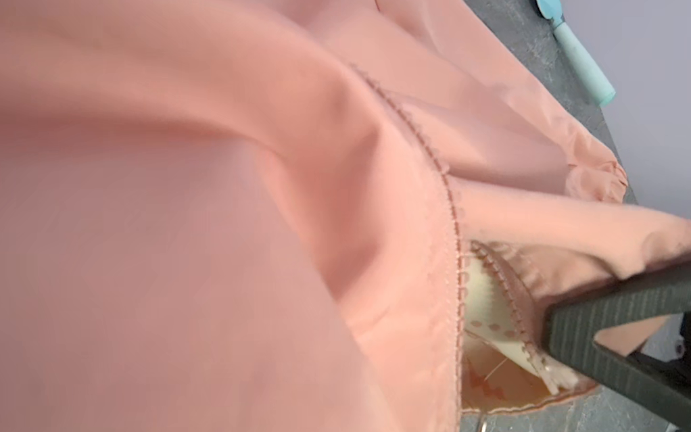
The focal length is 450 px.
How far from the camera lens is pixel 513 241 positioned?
101mm

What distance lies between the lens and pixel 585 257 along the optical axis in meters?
0.104

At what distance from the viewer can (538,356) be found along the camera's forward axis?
0.367 feet

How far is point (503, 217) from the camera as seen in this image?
0.095 metres

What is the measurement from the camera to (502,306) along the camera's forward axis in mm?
117

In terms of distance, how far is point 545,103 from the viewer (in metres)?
0.404

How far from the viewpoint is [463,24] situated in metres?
0.371

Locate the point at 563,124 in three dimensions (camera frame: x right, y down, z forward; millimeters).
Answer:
(208, -81, 410)

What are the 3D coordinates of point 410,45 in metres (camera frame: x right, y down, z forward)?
(0.041, -0.093, 0.277)

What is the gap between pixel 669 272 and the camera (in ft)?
0.327

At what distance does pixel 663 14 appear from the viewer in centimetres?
53.5
